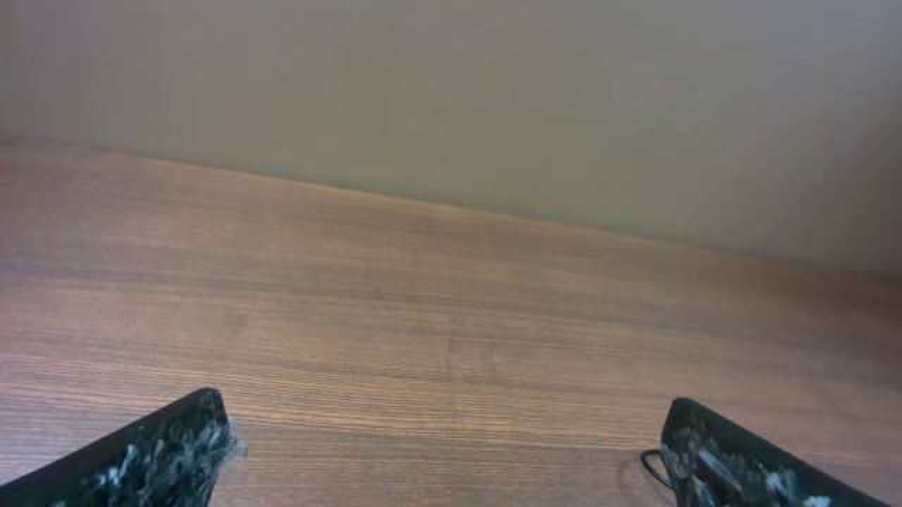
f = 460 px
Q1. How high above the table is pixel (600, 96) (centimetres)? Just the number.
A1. 18.0

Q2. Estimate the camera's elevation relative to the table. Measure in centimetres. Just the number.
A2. 24.8

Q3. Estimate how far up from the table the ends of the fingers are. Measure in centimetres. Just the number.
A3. 17.3

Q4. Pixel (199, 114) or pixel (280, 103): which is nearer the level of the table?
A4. pixel (199, 114)

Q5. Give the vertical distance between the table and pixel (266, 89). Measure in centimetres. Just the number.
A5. 10.5

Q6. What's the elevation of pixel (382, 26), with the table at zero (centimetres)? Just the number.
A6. 20.2

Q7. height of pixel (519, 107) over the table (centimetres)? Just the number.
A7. 14.5

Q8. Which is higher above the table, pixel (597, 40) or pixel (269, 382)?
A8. pixel (597, 40)

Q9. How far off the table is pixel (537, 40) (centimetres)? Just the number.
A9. 22.6

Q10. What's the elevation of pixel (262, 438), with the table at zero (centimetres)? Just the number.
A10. 0.0

